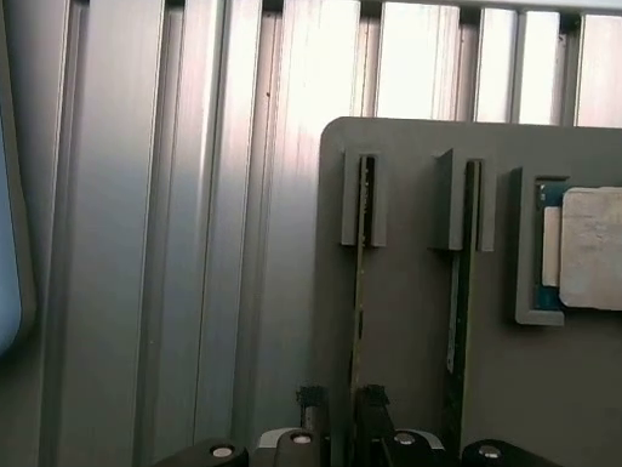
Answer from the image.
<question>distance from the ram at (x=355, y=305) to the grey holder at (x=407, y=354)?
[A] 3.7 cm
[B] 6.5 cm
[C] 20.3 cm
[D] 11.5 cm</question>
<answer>[A]</answer>
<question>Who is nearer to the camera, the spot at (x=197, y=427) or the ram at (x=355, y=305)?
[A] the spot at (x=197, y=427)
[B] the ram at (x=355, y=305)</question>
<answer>[B]</answer>
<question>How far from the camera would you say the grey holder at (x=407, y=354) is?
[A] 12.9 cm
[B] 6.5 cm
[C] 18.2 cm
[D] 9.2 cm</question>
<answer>[C]</answer>
